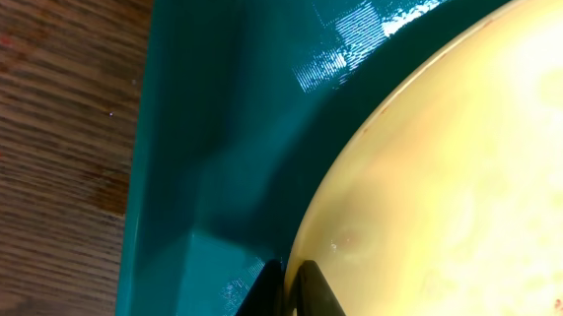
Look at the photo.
### From where this photo was taken, how far away is the spot at (446, 140), in millimeters? Answer in JSON.
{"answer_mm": 94}

### what is distance of the spot at (179, 121) to the camera
I need it in millimeters. Answer in JSON.
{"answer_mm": 89}

### Would the spot at (125, 193) be more than 190 mm from the camera in this shot? Answer in JSON.
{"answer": false}

### Is the spot at (239, 11) less than 140 mm away from where the picture was taken? Answer in JSON.
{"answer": true}

### At what distance from the camera does the spot at (2, 31) appear, in millimeters? Answer in JSON.
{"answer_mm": 81}

### Distance, the spot at (446, 140) to the spot at (179, 121), in millimeters? Answer in JSON.
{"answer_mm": 78}

### Let me know the depth of the spot at (215, 0). I need it in millimeters. Answer in JSON.
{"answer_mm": 80}

### Find the distance between the spot at (156, 304) and the camera. I need it in millimeters. Answer in JSON.
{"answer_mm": 111}

